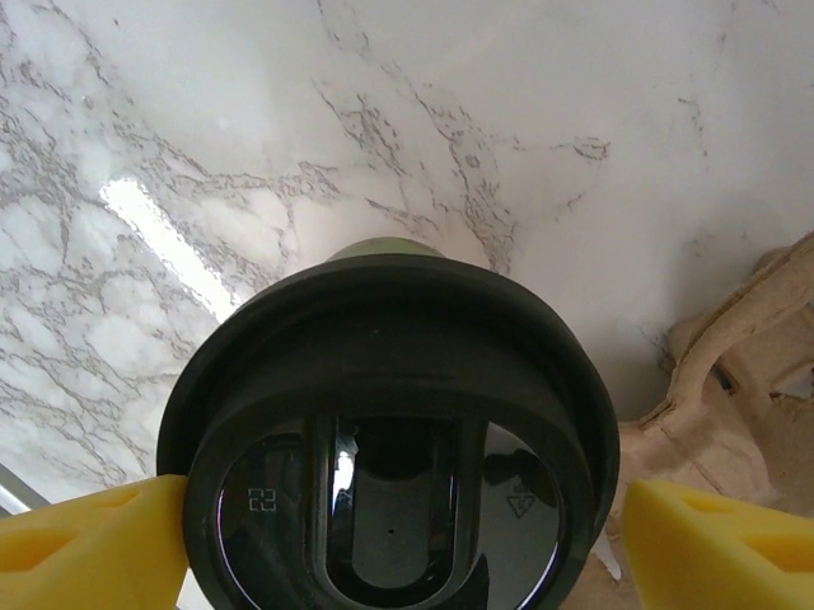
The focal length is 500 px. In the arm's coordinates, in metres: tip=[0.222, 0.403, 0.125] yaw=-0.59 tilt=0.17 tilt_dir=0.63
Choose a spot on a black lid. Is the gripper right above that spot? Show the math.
Black lid: at (388, 432)
Spot straight below the gripper: (409, 502)
Gap right in the image ≈ -0.004 m
Gap up in the image ≈ 0.021 m
Image right, in the arm's axes = (cos(yaw), sin(yaw)) = (cos(-0.59), sin(-0.59)) = (0.831, -0.556)
Image up, in the arm's axes = (-sin(yaw), cos(yaw)) = (0.556, 0.831)
Move = gap right * image right + gap up * image up = -0.004 * (0.831, -0.556) + 0.021 * (0.556, 0.831) = (0.008, 0.020) m
Target = tip + move = (0.222, 0.403) + (0.008, 0.020) = (0.230, 0.423) m
Distance to move = sqrt(0.008^2 + 0.020^2) = 0.022 m
Lined up (within 0.02 m)? 0.022 >= 0.02, so no
